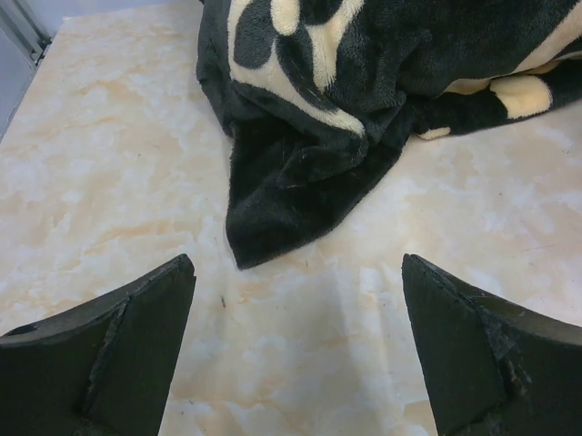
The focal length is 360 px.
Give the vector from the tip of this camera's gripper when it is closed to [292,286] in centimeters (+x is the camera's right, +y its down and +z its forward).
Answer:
(-0.3, 2.2, 6.8)

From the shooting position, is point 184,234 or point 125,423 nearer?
point 125,423

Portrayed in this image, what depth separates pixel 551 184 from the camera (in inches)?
9.36

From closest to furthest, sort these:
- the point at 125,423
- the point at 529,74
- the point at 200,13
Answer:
the point at 125,423 < the point at 529,74 < the point at 200,13

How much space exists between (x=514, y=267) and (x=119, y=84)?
0.369 m

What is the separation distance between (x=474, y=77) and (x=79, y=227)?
11.88 inches

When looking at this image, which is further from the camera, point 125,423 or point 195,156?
point 195,156

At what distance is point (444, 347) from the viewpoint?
10.6cm

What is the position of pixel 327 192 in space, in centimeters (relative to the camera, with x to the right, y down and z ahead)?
(2.1, -1.7, 23.4)

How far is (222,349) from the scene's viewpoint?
20.1 cm

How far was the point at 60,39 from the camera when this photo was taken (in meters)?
0.407

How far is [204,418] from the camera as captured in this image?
0.183 meters

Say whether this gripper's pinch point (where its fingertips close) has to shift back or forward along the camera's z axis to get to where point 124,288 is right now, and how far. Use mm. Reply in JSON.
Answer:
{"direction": "back", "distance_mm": 43}

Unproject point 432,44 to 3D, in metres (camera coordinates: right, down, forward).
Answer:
(0.081, -0.103, 0.209)

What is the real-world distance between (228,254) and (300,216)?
0.054 meters

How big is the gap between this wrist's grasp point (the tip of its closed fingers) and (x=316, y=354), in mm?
72

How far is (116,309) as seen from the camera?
3.52 inches

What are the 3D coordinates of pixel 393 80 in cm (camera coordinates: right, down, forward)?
(6.2, -8.7, 22.3)

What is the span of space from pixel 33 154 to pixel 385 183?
0.980 ft

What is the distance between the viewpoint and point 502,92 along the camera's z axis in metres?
0.264

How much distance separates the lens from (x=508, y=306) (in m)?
0.090

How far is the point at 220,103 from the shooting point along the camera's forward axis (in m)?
0.278

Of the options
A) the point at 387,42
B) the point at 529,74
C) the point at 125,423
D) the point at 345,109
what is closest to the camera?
the point at 125,423

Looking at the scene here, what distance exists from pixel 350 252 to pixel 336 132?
0.078 m

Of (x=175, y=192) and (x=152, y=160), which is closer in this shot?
(x=175, y=192)

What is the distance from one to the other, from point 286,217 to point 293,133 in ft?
0.194

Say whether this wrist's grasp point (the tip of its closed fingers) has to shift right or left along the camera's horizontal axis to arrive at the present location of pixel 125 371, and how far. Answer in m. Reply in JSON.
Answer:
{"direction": "left", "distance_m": 0.045}
